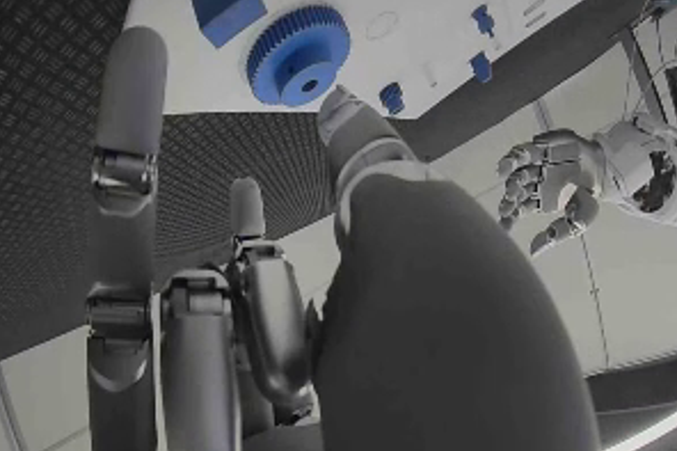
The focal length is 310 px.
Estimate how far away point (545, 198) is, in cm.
34.2
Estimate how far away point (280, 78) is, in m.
0.15
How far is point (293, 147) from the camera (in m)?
0.32
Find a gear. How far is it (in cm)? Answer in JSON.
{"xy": [296, 56], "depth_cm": 14.3}
